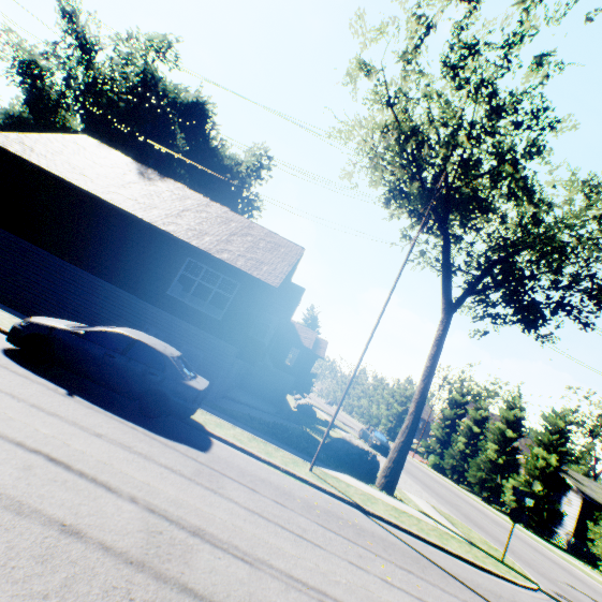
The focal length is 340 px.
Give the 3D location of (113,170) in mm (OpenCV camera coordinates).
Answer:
(-10857, -7566, 20425)

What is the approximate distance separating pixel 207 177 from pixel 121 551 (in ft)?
137

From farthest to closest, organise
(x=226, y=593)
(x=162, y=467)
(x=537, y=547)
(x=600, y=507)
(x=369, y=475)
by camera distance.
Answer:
1. (x=600, y=507)
2. (x=537, y=547)
3. (x=369, y=475)
4. (x=162, y=467)
5. (x=226, y=593)

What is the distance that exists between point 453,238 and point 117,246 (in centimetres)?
1997

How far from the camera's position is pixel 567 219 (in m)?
17.0

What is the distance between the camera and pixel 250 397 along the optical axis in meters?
32.5

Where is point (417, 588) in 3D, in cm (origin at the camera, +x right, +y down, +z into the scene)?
(222, 546, 635)

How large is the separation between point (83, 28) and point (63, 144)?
25265 mm

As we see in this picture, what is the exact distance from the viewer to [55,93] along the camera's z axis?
117ft

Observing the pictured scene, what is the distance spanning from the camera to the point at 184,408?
8.77 meters

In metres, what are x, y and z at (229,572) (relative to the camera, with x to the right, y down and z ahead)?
(-0.88, 3.35, 4.21)

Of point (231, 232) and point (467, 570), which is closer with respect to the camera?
point (467, 570)

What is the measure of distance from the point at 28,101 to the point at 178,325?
1377 inches

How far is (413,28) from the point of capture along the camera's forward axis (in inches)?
603

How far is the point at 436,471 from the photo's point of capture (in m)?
41.9

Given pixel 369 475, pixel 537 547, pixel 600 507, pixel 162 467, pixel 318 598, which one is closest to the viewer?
pixel 318 598

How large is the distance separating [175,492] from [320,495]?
4.98m

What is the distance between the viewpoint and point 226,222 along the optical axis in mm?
21191

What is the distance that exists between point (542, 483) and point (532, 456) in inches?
82.6

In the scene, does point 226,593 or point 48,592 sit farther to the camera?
point 226,593

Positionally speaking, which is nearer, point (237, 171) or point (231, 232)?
point (231, 232)

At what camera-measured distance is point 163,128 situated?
38.1 metres

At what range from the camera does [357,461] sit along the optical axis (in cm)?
1564
